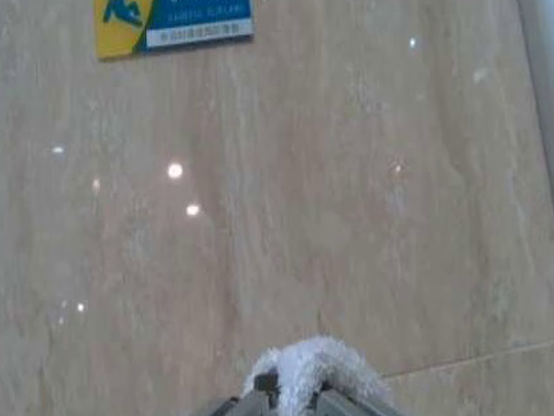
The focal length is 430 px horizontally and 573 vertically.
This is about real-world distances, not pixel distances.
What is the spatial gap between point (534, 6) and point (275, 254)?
0.824 ft

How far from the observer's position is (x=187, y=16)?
322mm

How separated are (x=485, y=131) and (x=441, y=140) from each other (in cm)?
3.7

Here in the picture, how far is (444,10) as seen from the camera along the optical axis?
0.34 metres

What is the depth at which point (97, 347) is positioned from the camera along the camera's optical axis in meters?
0.28

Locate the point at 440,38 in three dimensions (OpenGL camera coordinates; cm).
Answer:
(12.3, 9.5, -33.7)

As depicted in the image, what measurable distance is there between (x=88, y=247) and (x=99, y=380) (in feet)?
0.22

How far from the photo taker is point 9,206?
0.948 ft

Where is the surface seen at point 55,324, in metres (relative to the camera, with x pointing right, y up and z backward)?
(-0.146, -0.058, -0.277)

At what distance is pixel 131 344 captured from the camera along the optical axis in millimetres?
277

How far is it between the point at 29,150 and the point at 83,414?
0.457 feet

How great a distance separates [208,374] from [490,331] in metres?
0.20

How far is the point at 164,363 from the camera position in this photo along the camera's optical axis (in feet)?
0.91

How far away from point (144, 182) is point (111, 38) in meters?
0.08

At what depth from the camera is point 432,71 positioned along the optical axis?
331 mm

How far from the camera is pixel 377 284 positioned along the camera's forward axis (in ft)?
0.97

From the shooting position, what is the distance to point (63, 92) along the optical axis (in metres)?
0.30

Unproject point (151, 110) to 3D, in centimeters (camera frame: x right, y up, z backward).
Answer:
(-8.9, 5.1, -30.7)
